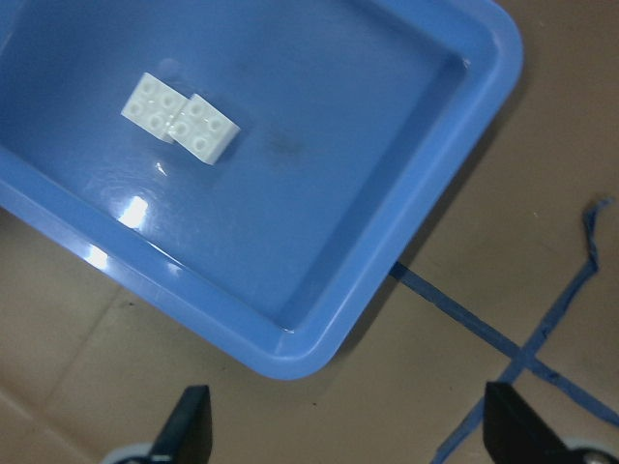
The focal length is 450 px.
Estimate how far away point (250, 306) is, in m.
0.314
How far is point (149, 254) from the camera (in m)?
0.313
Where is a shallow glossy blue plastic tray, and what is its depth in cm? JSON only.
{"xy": [362, 101], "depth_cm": 30.0}
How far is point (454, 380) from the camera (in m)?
0.305
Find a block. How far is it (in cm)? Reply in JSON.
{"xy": [153, 105], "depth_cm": 29.2}
